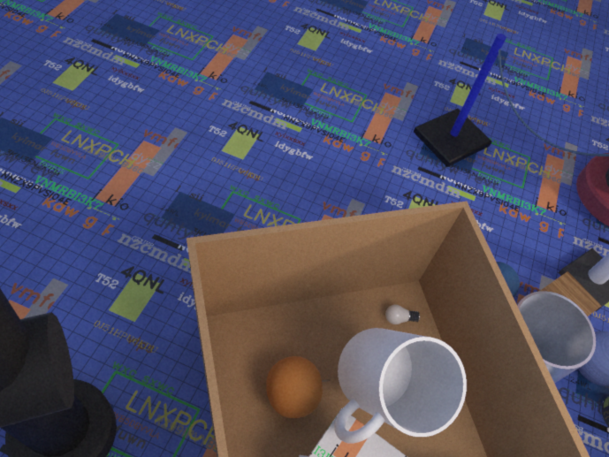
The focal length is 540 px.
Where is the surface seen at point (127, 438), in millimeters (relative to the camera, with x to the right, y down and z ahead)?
(-187, 222, 569)

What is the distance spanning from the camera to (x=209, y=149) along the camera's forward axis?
2.642 ft

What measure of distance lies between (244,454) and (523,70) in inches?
32.97

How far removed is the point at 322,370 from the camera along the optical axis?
63.1 cm

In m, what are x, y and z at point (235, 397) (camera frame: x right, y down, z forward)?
(-0.077, 0.190, 0.602)

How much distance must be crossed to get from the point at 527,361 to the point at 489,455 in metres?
0.157

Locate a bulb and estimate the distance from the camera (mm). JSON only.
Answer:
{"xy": [400, 315], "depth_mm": 658}

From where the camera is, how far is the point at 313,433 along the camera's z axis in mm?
589

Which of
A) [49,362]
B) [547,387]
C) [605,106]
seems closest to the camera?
[49,362]

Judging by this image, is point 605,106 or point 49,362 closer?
point 49,362

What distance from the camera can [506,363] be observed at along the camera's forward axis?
0.534m

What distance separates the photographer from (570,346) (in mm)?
620

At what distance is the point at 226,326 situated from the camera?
649mm

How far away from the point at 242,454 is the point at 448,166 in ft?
1.713

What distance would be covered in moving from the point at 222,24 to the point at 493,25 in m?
0.535

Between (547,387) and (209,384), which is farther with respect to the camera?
(547,387)

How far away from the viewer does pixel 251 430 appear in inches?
22.98

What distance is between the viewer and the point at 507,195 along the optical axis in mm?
823

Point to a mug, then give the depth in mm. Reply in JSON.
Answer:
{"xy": [408, 384], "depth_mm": 551}
